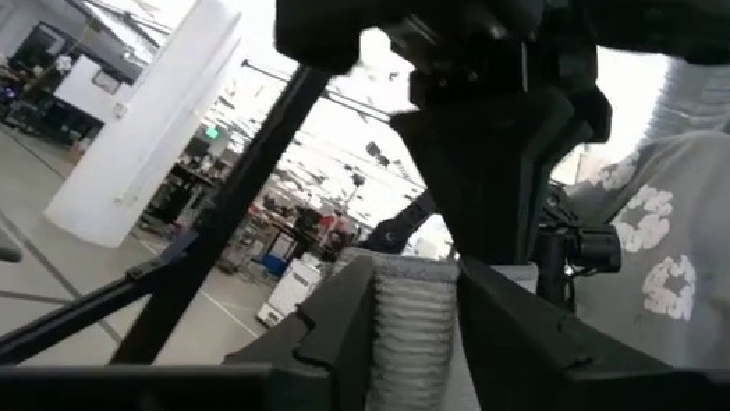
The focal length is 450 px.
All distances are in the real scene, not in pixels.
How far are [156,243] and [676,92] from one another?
4382 mm

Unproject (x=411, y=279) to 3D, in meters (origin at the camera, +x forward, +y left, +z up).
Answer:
(0.095, -0.010, -0.015)

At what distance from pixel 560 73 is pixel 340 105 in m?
4.85

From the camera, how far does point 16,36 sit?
15.053ft

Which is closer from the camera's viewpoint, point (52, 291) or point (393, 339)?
point (393, 339)

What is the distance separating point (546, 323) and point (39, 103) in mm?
5833

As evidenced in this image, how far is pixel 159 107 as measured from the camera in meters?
3.50

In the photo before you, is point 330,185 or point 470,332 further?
point 330,185

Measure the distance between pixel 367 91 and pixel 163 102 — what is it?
2.08m

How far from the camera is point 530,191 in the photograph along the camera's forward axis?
161mm

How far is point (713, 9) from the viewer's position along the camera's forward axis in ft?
0.42

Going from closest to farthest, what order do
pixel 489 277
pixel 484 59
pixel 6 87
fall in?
pixel 489 277, pixel 484 59, pixel 6 87

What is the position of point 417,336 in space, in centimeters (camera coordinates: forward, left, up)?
(9.3, -1.1, -2.7)

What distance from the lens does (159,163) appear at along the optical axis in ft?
11.85

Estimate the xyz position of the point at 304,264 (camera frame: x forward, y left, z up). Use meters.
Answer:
(4.656, 0.619, -0.598)

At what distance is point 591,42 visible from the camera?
160 millimetres

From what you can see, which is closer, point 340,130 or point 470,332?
point 470,332

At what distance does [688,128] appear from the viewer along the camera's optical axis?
2.39 metres

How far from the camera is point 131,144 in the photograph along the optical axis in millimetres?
3515

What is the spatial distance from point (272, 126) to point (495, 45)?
1.171ft

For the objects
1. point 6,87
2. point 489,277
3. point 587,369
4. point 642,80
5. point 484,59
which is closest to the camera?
point 587,369

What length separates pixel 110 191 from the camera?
3538 mm

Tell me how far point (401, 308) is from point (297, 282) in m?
4.59
